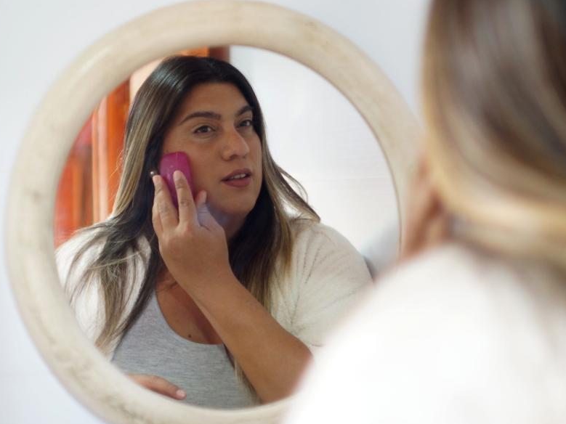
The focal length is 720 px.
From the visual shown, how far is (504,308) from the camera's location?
1.13ft

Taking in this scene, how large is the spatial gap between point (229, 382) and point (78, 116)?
37 centimetres

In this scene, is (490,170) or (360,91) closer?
(490,170)

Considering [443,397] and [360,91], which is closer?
[443,397]

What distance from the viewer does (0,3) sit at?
89cm

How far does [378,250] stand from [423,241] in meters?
0.52

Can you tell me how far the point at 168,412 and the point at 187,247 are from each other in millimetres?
202

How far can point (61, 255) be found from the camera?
86 cm

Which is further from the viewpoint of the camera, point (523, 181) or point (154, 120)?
point (154, 120)

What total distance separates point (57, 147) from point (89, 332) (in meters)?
0.22

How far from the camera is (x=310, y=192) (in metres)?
0.92

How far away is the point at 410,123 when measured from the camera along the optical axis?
959 millimetres

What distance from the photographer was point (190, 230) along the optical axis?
0.88 m

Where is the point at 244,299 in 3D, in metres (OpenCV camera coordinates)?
(-0.05, 0.11, 0.89)

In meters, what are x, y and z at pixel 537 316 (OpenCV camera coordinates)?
(0.12, 0.05, 0.34)

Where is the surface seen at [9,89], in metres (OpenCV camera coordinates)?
(-0.34, -0.15, 0.89)

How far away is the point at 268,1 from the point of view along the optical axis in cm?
96

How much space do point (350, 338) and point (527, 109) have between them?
15cm

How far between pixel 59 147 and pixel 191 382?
325mm

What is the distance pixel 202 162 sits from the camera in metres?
0.88

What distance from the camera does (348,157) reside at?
935 mm
